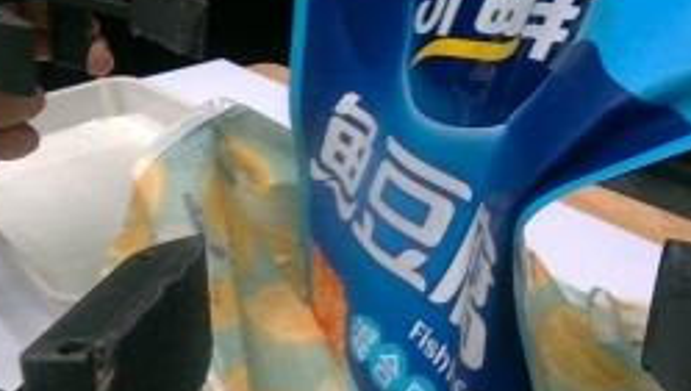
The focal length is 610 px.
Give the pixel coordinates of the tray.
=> (43, 198)
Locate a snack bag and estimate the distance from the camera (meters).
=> (475, 123), 0.169 metres
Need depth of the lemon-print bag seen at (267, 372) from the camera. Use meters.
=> Close to 0.214 metres.
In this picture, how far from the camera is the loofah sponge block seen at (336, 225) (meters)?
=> No loofah sponge block in view, so I can't say.
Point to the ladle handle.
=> I can't find the ladle handle in this picture.
